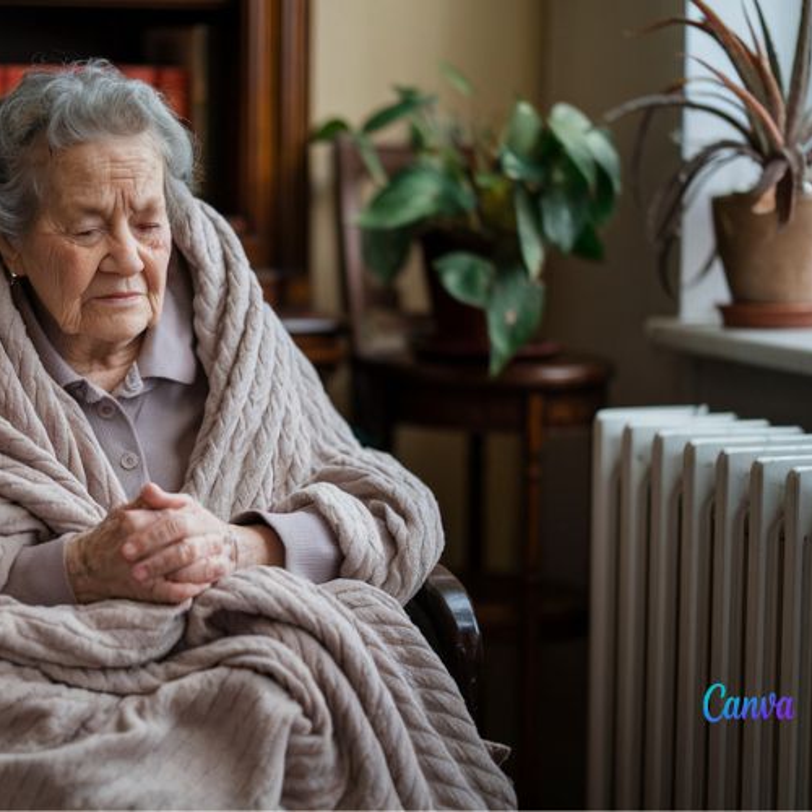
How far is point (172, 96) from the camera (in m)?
2.824
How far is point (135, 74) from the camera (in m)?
2.803
